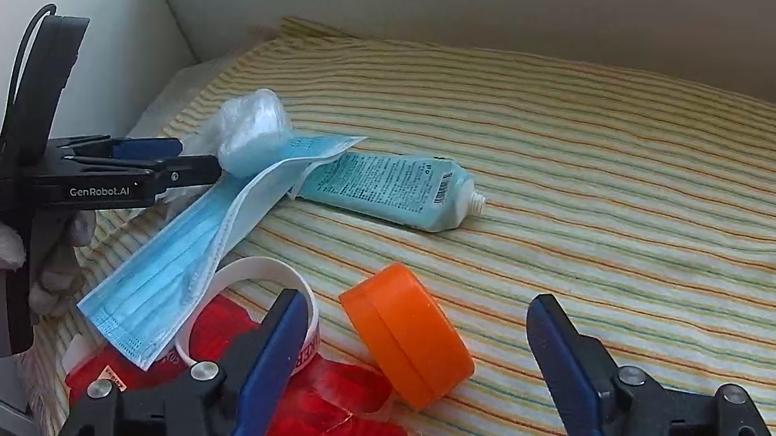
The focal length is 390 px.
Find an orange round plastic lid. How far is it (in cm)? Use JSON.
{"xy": [404, 327], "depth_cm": 10.2}
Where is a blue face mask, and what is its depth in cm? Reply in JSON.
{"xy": [144, 301], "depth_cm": 13.2}
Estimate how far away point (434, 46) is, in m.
0.296
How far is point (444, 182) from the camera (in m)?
0.174
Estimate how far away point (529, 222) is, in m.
0.165
